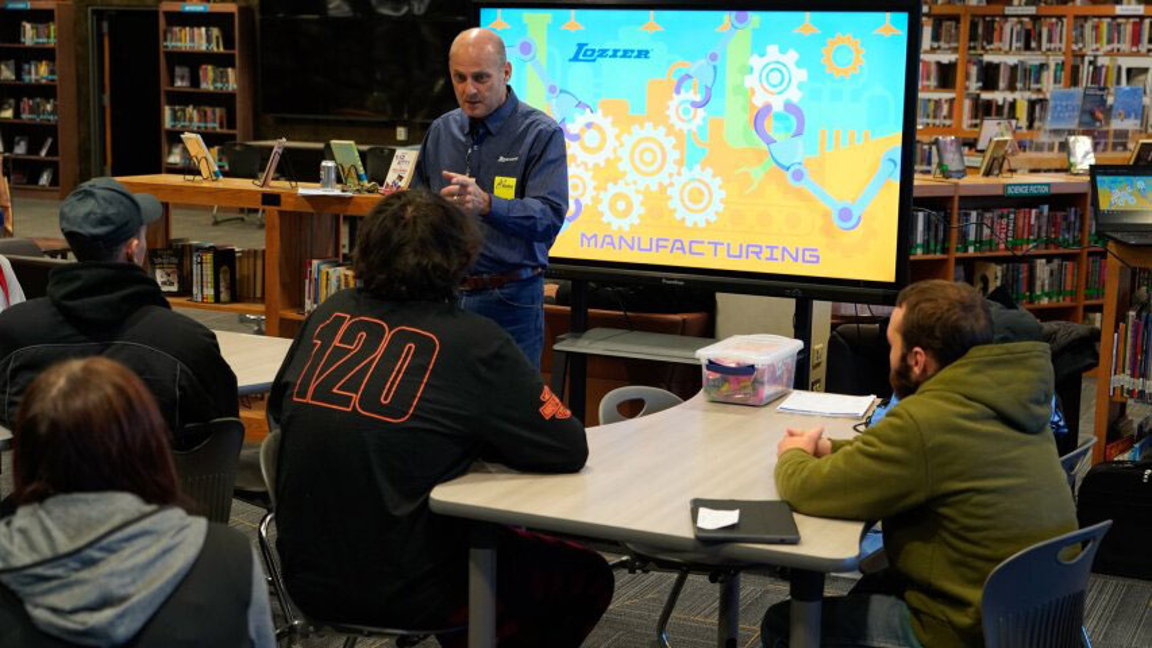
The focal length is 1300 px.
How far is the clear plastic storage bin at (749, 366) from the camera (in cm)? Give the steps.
Endpoints: (695, 354), (799, 354)
Real span ≈ 26.8 cm
Apparent span = 799 - 695 = 104 px
Depth = focal length × real span / apparent span = 1300 × 26.8 / 104 = 335.0 cm
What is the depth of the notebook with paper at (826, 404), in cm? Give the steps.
Endpoints: (781, 401), (874, 408)
Real span ≈ 24.1 cm
Apparent span = √((874 - 781)² + (408 - 401)²) = 93 px
Depth = focal length × real span / apparent span = 1300 × 24.1 / 93 = 336.9 cm
